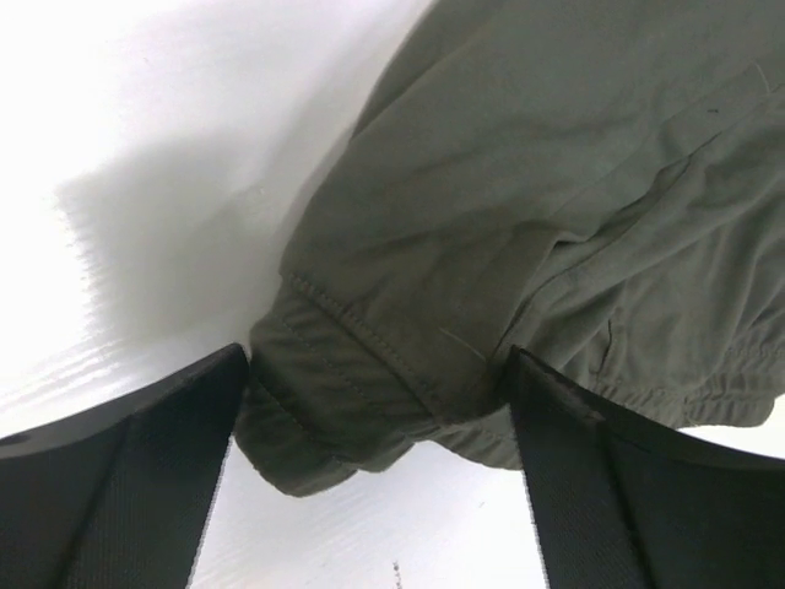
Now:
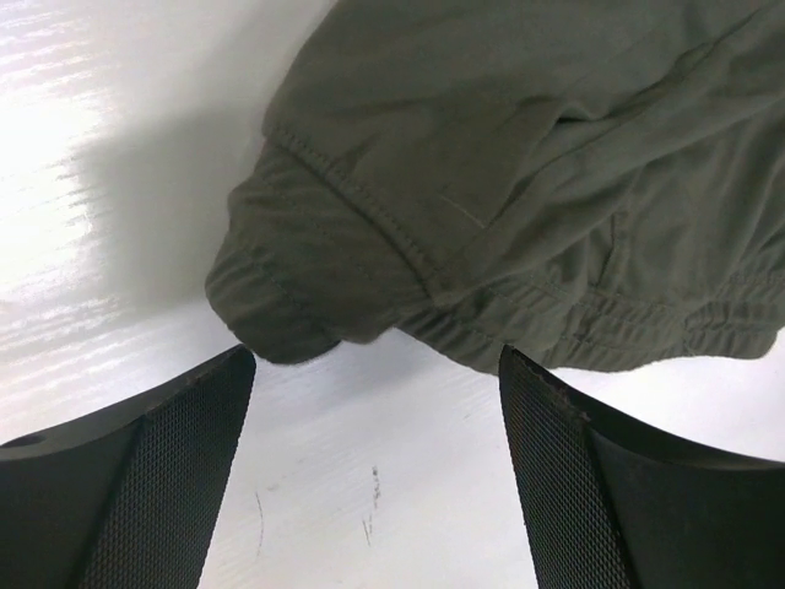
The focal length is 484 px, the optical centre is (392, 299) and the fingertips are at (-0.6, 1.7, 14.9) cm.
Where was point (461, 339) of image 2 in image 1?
[472, 438]
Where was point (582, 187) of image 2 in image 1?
[576, 300]
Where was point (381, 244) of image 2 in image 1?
[394, 383]
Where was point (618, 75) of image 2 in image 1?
[604, 195]
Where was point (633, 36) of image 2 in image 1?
[615, 161]
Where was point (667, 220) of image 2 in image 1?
[660, 311]
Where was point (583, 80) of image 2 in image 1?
[571, 202]
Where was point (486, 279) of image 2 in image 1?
[492, 407]
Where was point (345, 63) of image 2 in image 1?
[352, 215]
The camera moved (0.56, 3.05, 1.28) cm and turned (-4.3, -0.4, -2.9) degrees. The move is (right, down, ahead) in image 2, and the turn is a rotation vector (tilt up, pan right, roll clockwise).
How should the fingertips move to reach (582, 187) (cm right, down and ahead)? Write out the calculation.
In image 1: (576, 300)
Lens distortion: small
With the camera's turn undone = (576, 300) rotated by (4.3, 0.4, 2.9) degrees = (581, 273)
Shift in y = 273 − 187 = 86 px
Pixels from centre = 273 − 299 = -26 px
Depth = (focal length × move down − pixels from centre × move ahead) / shift = (484 × 3.05 − (-26) × 1.28) / 86 = (1476.2 − (-33.28)) / 86 = 1509.48 / 86 = 17.6 cm
Right of the camera = (x − centre x) × depth / focal length = (582 − 392) × 17.6 / 484 = 6.9 cm
Down from the camera = (y − centre y) × depth / focal length = (187 − 299) × 17.6 / 484 = -4.1 cm
From the fingertips = (right, down, depth) − fingertips = (6.9, -4.1, 17.6) − (-0.6, 1.7, 14.9) = (7.5, -5.8, 2.7) cm
Is that point where the fingertips would close? no
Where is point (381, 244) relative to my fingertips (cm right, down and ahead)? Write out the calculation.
In image 1: (394, 383)
Lens distortion: small
With the camera's turn undone = (394, 383) rotated by (4.3, 0.4, 2.9) degrees = (394, 346)
Shift in y = 346 − 244 = 102 px
Pixels from centre = 346 − 299 = 47 px
Depth = (focal length × move down − pixels from centre × move ahead) / shift = (484 × 3.05 − 47 × 1.28) / 102 = (1476.2 − 60.16) / 102 = 1416.04 / 102 = 13.9 cm
Right of the camera = (x − centre x) × depth / focal length = (381 − 392) × 13.9 / 484 = -0.3 cm
Down from the camera = (y − centre y) × depth / focal length = (244 − 299) × 13.9 / 484 = -1.6 cm
From the fingertips = (right, down, depth) − fingertips = (-0.3, -1.6, 13.9) − (-0.6, 1.7, 14.9) = (0.3, -3.3, -1.0) cm
Is that point where the fingertips would close? no
